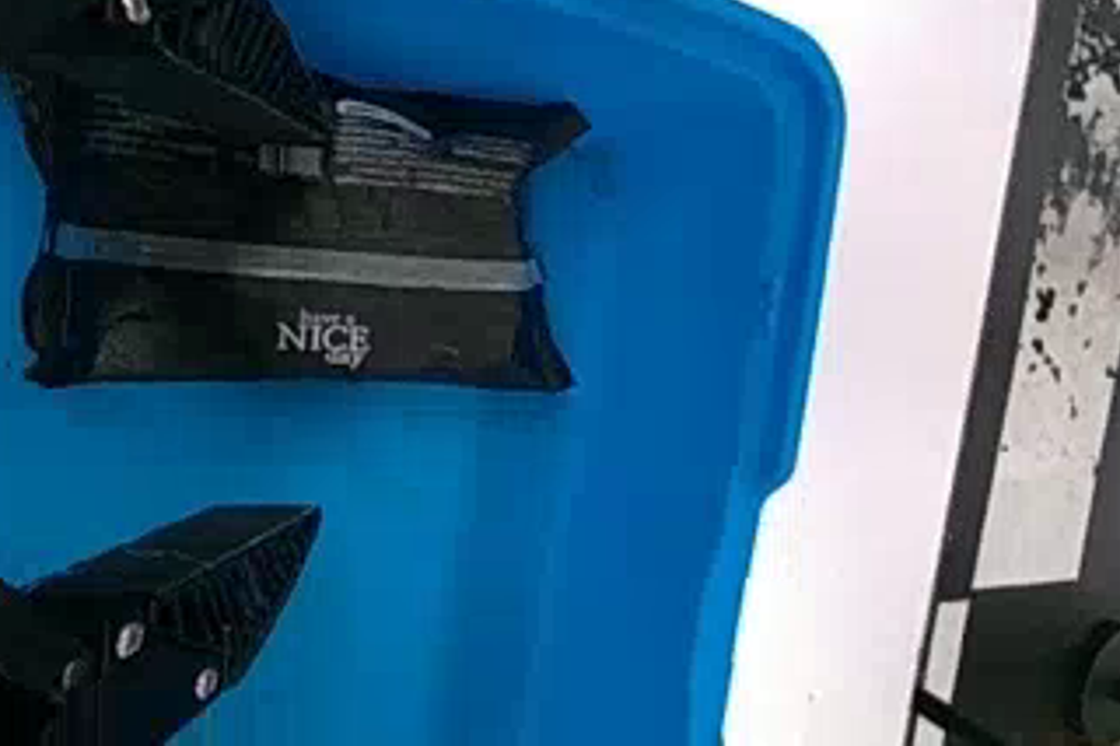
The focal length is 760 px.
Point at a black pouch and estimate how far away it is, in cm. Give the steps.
Location: (313, 260)
Endpoints: (48, 229), (524, 235)
Apparent span = √((524 - 48)² + (235 - 229)²) = 476 px
True span ≈ 11.4 cm
Depth = focal length × true span / apparent span = 760 × 11.4 / 476 = 18.2 cm
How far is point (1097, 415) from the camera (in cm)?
177.1
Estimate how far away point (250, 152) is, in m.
0.183
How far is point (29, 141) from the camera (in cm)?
16.6
